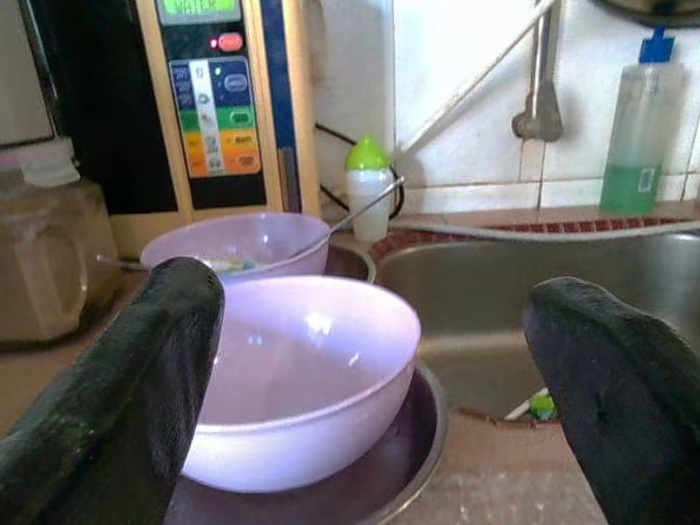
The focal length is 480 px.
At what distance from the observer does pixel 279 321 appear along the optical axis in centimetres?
28.0

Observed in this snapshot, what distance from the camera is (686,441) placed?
5.9 centimetres

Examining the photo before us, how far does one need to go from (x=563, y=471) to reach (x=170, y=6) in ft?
1.430

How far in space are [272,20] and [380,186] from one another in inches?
7.70

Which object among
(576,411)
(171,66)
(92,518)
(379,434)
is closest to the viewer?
(92,518)

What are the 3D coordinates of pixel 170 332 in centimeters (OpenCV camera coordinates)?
(-2.8, 1.1, 7.3)

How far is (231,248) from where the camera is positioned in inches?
16.22

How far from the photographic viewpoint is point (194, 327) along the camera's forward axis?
83 mm

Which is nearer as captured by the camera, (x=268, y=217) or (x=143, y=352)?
(x=143, y=352)

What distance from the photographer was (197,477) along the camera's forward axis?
0.633 ft

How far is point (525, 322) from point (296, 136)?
0.370 m

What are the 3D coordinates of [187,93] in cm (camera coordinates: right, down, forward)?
(-14.4, -14.9, 41.9)

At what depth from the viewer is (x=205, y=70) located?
1.355 feet

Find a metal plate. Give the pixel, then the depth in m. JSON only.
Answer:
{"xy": [352, 506], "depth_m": 0.196}

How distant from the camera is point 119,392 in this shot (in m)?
0.060

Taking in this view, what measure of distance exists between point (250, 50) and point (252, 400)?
0.303 metres

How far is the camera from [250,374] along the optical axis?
0.262 meters

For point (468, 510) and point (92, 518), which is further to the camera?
point (468, 510)
